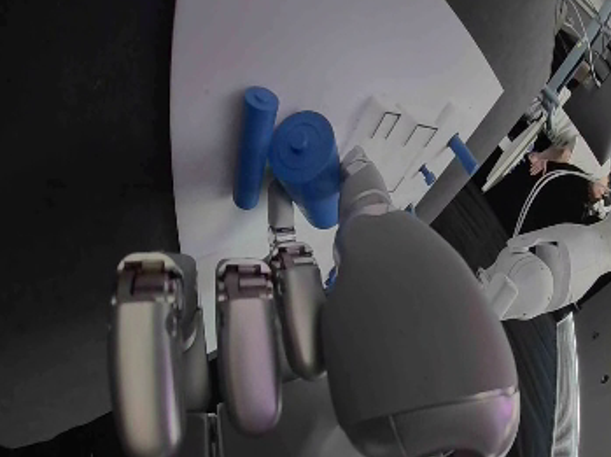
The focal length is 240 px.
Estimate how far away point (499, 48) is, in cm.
18.2
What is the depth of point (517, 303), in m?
0.28
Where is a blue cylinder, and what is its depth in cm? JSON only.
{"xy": [259, 104], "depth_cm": 8.0}
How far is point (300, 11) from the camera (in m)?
0.07
